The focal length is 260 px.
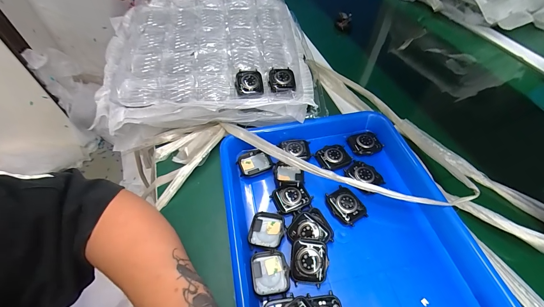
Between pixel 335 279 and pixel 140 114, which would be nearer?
pixel 335 279

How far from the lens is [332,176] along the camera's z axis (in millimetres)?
302

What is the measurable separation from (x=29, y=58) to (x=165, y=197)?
112.2 cm

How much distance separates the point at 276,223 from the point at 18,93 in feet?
4.193

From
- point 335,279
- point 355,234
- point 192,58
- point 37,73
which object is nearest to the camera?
point 335,279

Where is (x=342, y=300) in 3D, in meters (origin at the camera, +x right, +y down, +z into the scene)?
(0.071, 0.147, 0.256)

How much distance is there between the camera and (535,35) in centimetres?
60.3

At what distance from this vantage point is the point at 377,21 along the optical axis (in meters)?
0.884

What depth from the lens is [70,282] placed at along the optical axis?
0.263 m

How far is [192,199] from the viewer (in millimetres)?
342

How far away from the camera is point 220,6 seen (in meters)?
0.481

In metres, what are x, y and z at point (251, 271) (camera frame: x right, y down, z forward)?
(-0.022, 0.125, 0.270)

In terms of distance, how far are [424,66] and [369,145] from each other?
1.964 ft

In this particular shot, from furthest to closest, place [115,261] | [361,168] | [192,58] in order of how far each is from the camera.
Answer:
[192,58]
[361,168]
[115,261]

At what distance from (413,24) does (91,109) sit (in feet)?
4.570

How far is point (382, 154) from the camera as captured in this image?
1.206 feet

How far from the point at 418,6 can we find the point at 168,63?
0.653 meters

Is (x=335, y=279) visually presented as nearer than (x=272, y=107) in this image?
Yes

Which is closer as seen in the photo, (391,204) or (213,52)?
(391,204)

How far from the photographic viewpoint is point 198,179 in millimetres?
355

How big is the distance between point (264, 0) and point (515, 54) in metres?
0.543

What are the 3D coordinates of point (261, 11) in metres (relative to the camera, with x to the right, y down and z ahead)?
(-0.019, -0.257, 0.464)

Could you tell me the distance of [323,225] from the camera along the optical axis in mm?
286
